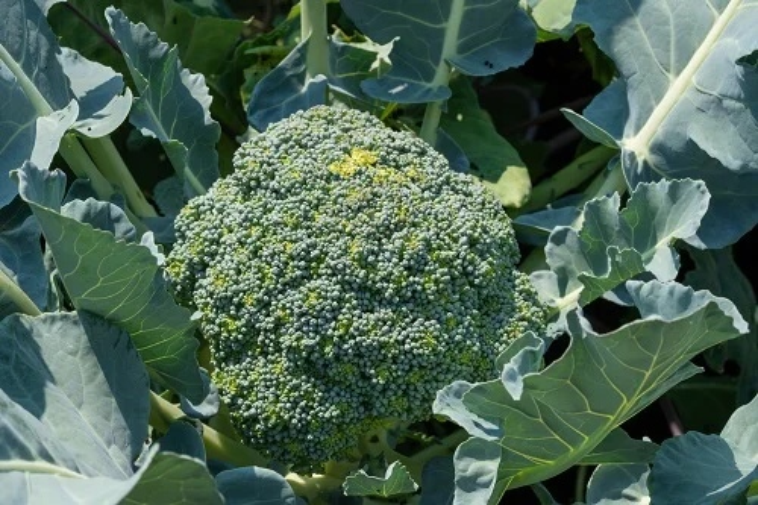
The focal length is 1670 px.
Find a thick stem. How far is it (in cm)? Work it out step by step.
Location: (209, 435)
Opposite edges: (150, 405), (266, 464)
Size in the image = sqrt((266 - 150)^2 + (464 - 405)^2) = 130 px
Actual size ≈ 6.2 cm
Distance from the camera = focal length * actual size / size in the image = 1670 * 6.2 / 130 = 79.6 cm
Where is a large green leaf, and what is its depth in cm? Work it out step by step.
Location: (585, 390)
Opposite edges: (458, 472), (725, 299)
Size in the image = sqrt((725 - 458)^2 + (472 - 299)^2) = 318 px
Actual size ≈ 13.4 cm
Distance from the camera = focal length * actual size / size in the image = 1670 * 13.4 / 318 = 70.4 cm
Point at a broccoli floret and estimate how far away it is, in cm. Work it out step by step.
Location: (344, 282)
Opposite edges: (202, 328), (511, 231)
Size in the image = sqrt((511 - 202)^2 + (328 - 231)^2) = 324 px
Actual size ≈ 15.1 cm
Distance from the camera = focal length * actual size / size in the image = 1670 * 15.1 / 324 = 77.8 cm
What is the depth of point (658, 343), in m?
0.678
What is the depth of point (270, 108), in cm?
86.4
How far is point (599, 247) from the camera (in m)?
0.797
